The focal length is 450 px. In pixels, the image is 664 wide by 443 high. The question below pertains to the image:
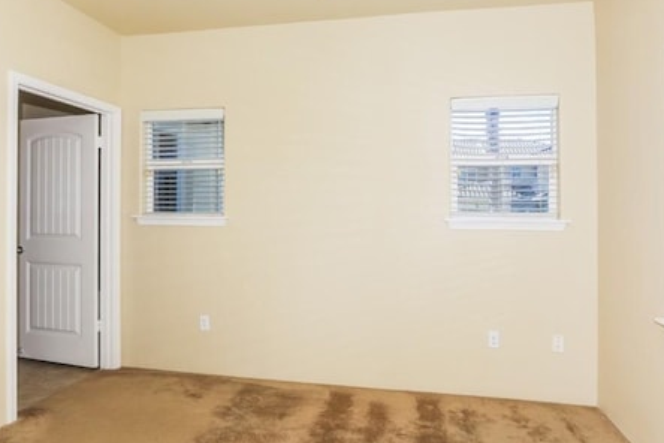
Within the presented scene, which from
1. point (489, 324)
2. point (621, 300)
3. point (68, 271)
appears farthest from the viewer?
point (68, 271)

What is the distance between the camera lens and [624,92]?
248 centimetres

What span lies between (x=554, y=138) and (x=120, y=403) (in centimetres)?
334

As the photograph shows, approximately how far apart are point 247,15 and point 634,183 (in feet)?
8.71

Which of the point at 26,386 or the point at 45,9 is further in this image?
the point at 26,386

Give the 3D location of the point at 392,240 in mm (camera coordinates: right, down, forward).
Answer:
(425, 125, 3201)

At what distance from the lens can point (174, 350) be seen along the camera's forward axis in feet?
11.9

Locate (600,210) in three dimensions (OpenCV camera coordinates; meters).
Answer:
(1.71, -0.08, 2.87)

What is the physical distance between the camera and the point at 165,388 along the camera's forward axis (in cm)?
328

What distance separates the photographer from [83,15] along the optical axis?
314 cm

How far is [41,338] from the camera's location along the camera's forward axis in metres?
3.81

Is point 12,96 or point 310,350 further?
point 310,350

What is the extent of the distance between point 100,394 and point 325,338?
1.56m

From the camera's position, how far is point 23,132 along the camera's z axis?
149 inches

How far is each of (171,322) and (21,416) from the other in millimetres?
1058

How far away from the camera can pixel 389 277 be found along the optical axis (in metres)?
3.22

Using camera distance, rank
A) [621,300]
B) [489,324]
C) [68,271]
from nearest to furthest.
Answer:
1. [621,300]
2. [489,324]
3. [68,271]

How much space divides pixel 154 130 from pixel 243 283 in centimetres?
143

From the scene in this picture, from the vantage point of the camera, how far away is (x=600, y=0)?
275cm

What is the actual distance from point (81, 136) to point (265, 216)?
160cm

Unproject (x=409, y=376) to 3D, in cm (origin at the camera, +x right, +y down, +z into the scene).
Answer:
(53, 106, 323)

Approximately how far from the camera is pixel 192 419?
9.25ft

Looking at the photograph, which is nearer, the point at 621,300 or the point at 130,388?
the point at 621,300
